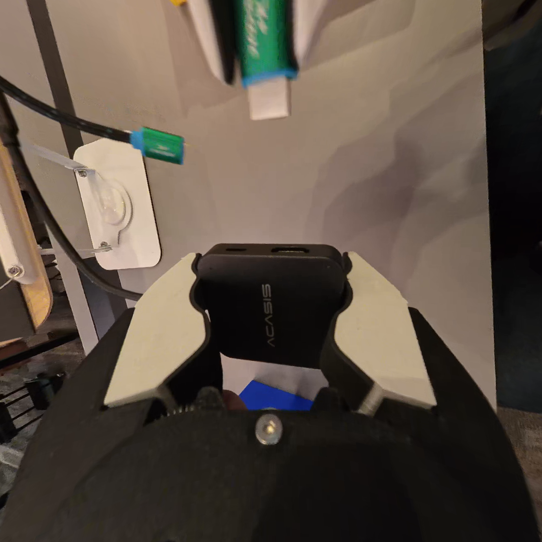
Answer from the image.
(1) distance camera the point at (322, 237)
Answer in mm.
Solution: 302
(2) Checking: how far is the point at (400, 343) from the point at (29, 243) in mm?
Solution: 375
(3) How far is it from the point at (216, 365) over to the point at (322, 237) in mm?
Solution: 251
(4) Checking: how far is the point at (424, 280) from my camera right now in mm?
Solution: 271
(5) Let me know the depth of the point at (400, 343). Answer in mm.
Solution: 72
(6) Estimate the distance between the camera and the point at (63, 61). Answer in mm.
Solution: 391
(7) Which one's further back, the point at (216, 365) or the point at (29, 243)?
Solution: point at (29, 243)
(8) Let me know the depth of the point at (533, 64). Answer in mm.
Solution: 233
